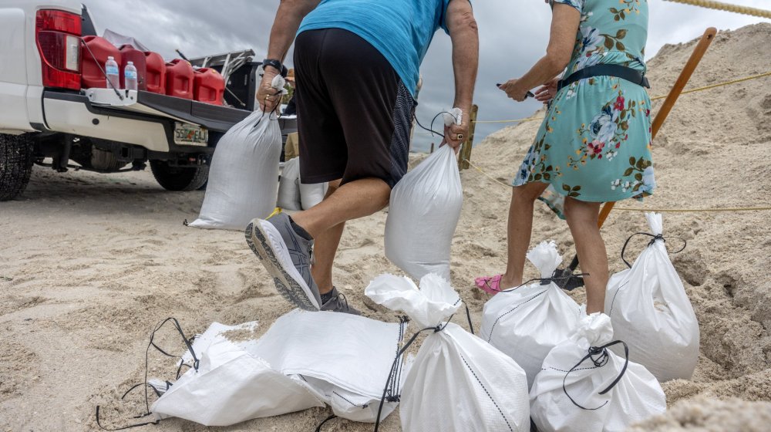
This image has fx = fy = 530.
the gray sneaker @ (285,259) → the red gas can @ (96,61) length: 2.28 meters.
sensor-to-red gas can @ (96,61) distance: 2.99 meters.
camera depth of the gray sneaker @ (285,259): 1.45 meters.
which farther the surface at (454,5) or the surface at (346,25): The surface at (454,5).
